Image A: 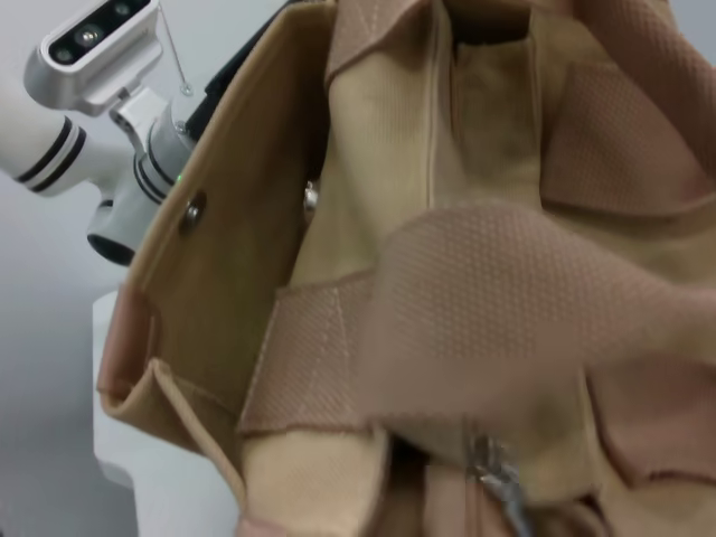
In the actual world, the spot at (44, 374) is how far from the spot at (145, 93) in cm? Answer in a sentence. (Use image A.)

My estimate is 57.1 cm.

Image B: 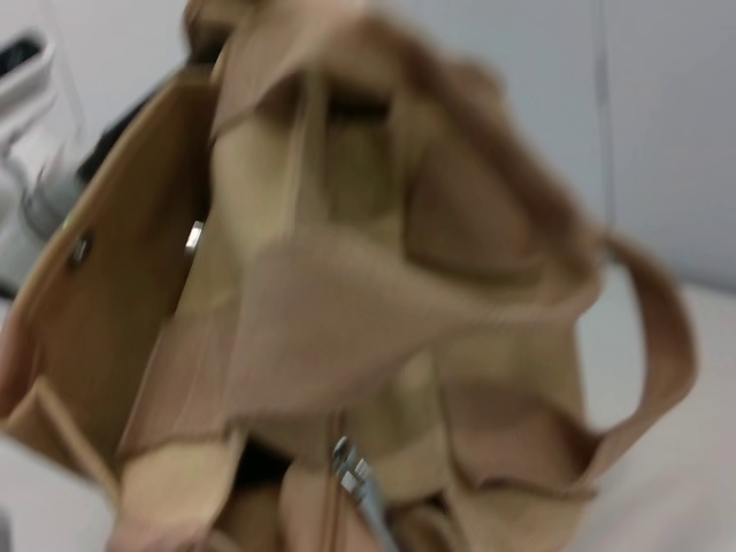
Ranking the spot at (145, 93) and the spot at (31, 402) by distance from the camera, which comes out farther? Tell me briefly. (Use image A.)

The spot at (31, 402), I'd say.

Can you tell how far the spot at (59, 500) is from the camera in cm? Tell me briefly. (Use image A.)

80.2 cm, roughly.

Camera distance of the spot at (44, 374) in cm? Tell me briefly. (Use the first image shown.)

Somewhere near 83.1 cm.

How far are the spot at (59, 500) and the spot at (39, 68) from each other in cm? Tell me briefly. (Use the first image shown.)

~62.4 cm

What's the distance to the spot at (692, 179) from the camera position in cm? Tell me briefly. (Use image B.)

66.8 cm from the camera.

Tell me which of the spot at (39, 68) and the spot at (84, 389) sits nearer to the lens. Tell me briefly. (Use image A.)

Closer: the spot at (39, 68)

